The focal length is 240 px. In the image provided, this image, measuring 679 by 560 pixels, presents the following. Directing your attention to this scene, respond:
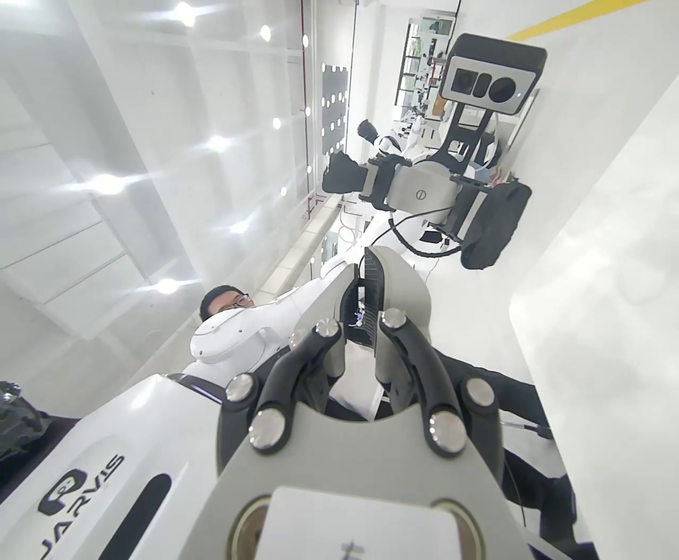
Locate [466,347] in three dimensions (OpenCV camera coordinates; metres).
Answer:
(0.950, 0.762, 2.101)

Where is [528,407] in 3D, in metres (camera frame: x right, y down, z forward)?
(0.670, 0.582, 0.942)

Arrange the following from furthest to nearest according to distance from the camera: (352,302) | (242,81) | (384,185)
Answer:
(242,81)
(384,185)
(352,302)

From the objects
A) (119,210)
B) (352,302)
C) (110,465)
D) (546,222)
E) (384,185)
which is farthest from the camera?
(119,210)

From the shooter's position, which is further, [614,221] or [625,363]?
[614,221]

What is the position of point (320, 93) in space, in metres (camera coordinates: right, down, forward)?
(-0.982, -4.140, 5.778)

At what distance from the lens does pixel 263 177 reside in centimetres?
504.6

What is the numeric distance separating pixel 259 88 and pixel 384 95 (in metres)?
2.843

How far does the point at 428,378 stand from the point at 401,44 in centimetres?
714.1

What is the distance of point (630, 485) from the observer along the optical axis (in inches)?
8.97

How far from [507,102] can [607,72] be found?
6.122 feet

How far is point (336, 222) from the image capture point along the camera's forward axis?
658.5cm

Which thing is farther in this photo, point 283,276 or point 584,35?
point 283,276

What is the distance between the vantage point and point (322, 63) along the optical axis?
18.746 feet

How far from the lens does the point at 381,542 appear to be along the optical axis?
42 millimetres

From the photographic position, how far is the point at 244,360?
0.447 meters

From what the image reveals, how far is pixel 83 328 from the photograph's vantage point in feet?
9.586

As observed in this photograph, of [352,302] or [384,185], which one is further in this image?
[384,185]

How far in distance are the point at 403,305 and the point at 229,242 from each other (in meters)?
5.163

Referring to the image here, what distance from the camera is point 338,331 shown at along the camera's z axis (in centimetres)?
8.5

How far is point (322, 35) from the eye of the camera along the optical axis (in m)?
5.500

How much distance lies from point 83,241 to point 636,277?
467.3 cm

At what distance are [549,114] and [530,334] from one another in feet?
6.802
